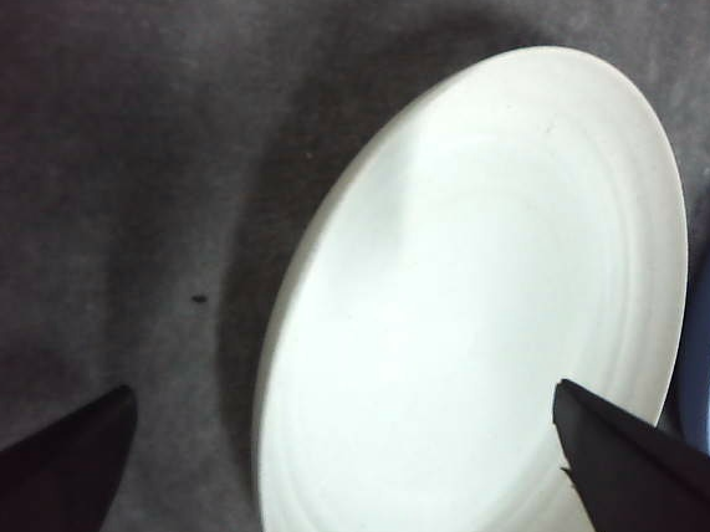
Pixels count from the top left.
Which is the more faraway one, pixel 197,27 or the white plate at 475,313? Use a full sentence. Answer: Of pixel 197,27 and the white plate at 475,313, the one with the larger depth is the white plate at 475,313.
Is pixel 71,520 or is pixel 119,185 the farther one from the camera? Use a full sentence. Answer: Of the two, pixel 71,520 and pixel 119,185, the farther is pixel 119,185.
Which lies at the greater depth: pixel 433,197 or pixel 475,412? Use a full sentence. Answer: Comparing how far pixel 433,197 and pixel 475,412 are from the camera, the farther is pixel 475,412.
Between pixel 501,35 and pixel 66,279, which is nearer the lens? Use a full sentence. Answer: Pixel 66,279 and pixel 501,35 differ in depth, and the closer of them is pixel 66,279.
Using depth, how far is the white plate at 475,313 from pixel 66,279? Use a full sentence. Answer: As the crow flies, the white plate at 475,313 to pixel 66,279 is 14 cm.
